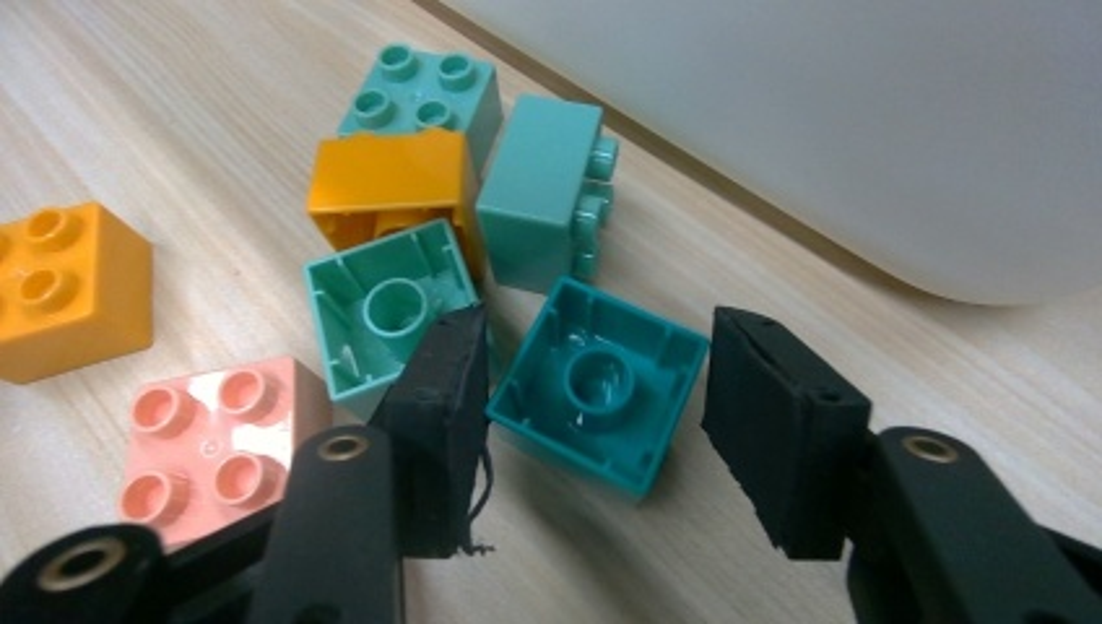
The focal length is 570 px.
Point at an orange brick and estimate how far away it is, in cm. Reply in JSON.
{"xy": [63, 287], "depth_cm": 11.7}
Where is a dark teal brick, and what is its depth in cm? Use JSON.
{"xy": [599, 391], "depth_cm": 10.1}
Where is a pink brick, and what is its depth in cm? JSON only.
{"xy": [214, 443], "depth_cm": 10.5}
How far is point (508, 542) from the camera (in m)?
0.113
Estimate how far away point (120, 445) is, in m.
0.124
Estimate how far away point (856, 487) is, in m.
0.070
